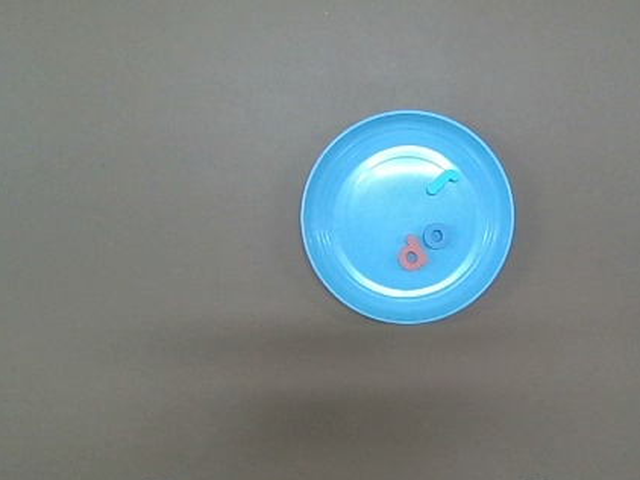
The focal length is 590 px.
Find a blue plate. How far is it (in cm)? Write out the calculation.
Position in the image: (408, 209)
Edges: (301, 217), (513, 217)
Size in the image = 513 − 301 = 212 px
True size ≈ 19.7 cm
Depth = focal length × true size / size in the image = 590 × 19.7 / 212 = 54.8 cm
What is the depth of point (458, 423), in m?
0.597
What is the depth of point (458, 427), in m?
0.598
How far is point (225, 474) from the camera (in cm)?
59.1
